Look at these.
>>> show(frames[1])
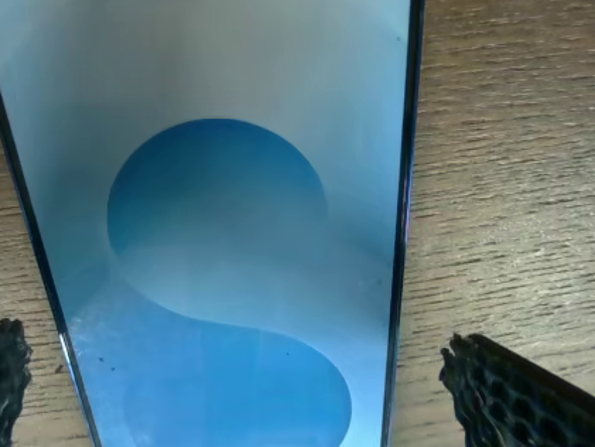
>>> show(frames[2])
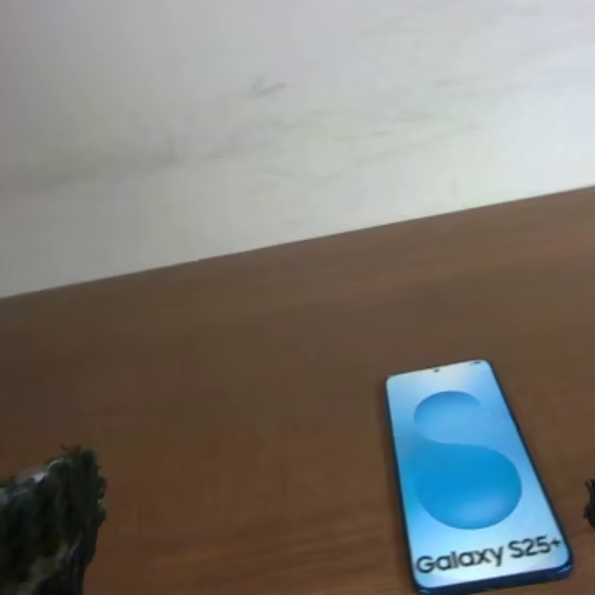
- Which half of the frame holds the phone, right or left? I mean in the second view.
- Right
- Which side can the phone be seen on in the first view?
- Left
